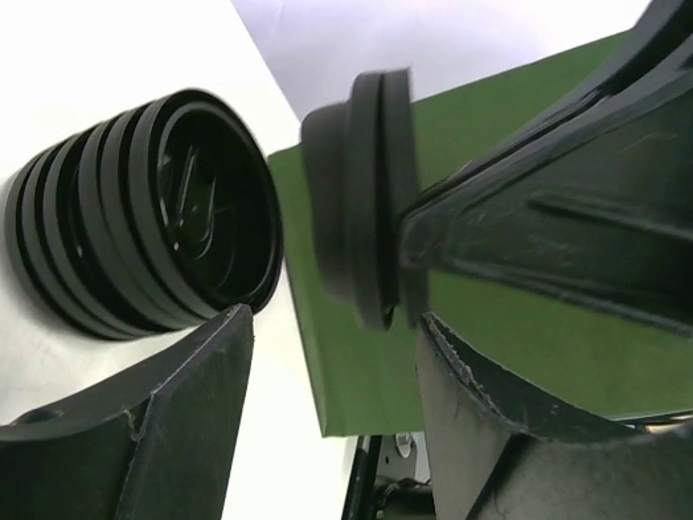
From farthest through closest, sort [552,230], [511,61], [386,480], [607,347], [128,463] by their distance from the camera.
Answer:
[511,61] → [386,480] → [607,347] → [552,230] → [128,463]

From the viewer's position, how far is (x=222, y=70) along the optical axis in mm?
377

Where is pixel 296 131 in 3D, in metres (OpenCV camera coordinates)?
(-0.043, -0.112, 0.454)

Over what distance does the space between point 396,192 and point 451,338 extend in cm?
4.4

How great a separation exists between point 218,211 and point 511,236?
0.14 m

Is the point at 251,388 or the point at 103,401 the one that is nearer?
the point at 103,401

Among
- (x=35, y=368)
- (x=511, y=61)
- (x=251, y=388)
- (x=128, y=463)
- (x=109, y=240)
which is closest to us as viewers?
(x=128, y=463)

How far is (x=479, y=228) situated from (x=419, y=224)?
15mm

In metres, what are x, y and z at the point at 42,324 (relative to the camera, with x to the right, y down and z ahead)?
(-0.123, 0.026, 0.209)

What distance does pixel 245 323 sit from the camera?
143 mm

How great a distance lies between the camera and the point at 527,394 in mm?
85

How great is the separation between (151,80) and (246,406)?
0.20 meters

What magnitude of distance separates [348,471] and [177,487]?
0.32 m

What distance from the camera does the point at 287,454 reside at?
0.33 m

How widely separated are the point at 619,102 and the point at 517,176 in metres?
0.03

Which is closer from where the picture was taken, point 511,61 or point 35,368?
point 35,368

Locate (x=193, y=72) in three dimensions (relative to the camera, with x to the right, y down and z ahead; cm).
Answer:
(-10.1, -12.5, 34.5)

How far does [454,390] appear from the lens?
0.304ft

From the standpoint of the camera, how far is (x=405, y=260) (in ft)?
0.46

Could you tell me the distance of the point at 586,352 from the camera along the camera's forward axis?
0.28 metres

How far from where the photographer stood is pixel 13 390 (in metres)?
0.19

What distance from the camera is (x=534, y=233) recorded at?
0.13 meters

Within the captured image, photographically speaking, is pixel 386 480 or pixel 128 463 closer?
pixel 128 463
